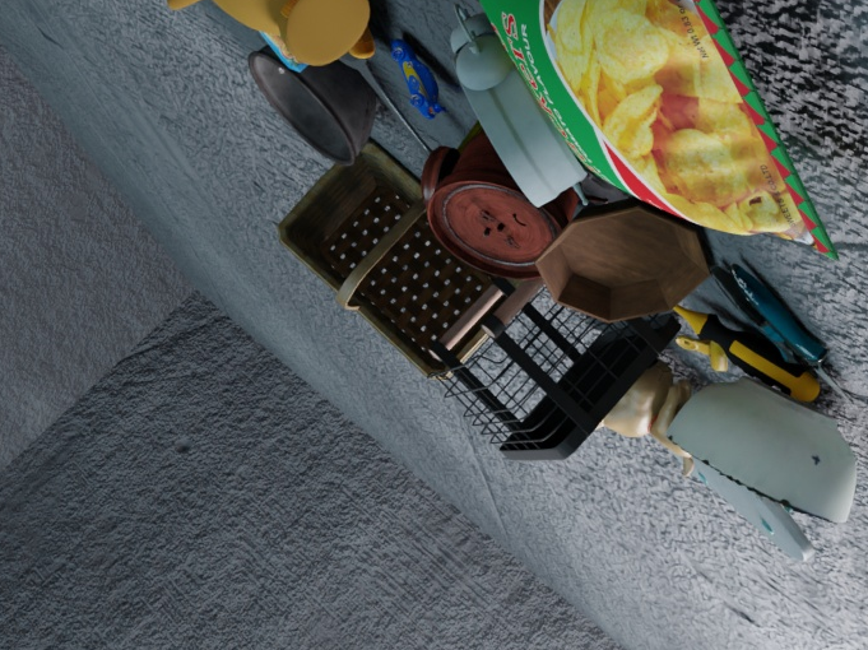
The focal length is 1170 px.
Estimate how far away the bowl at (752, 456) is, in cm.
92.8
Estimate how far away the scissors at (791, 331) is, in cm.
86.9
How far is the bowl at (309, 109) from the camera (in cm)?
115.1
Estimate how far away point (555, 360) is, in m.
1.016
